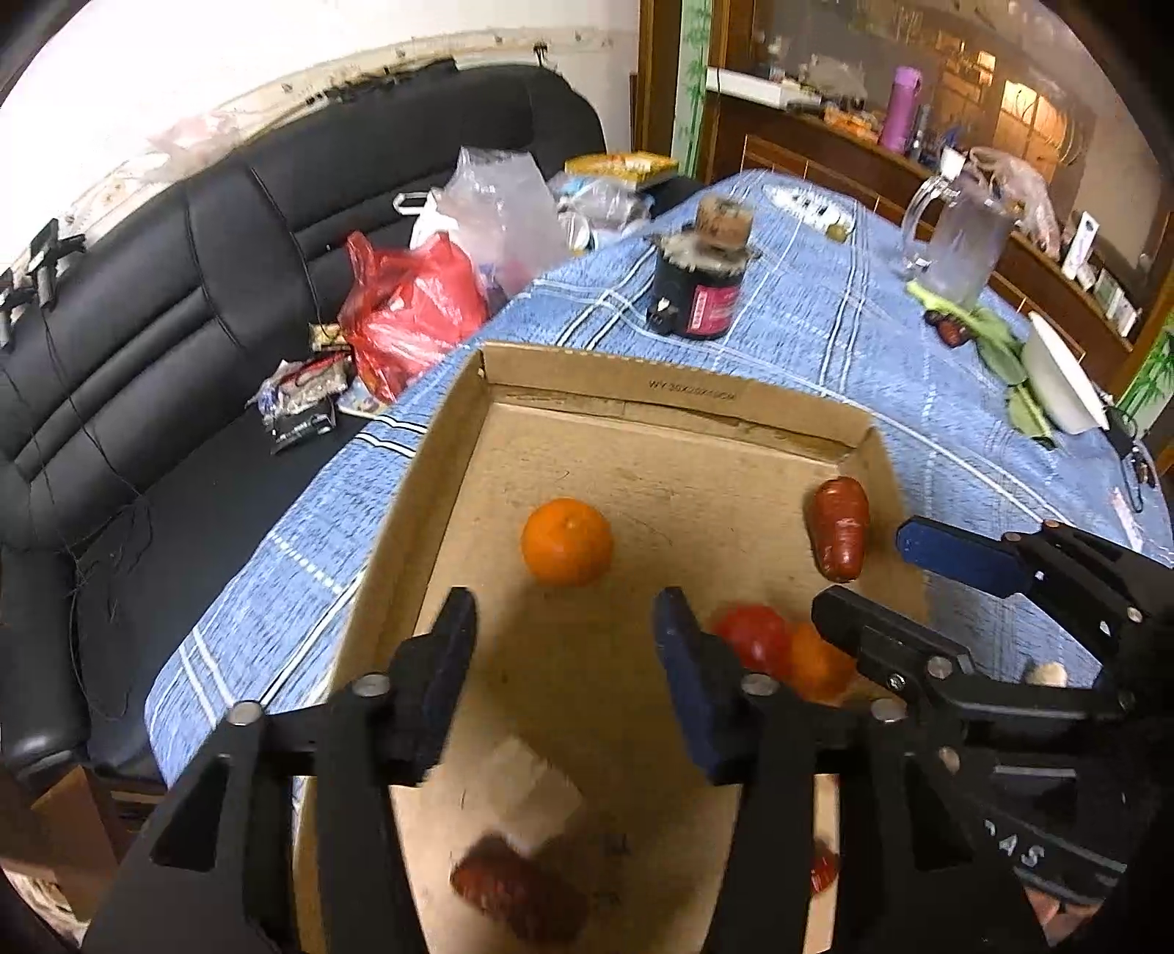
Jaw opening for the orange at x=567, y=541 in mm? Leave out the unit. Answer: 34
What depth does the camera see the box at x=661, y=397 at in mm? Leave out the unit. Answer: 206
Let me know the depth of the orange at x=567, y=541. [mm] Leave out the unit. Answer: 157
